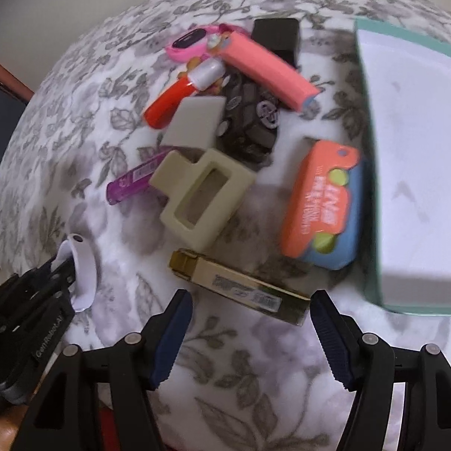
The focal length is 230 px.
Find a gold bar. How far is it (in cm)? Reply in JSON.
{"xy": [287, 306], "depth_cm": 11.4}
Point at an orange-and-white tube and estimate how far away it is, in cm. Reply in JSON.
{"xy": [202, 77], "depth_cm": 13.4}
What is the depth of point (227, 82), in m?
0.13
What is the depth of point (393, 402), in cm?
9.8
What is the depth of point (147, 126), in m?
0.18
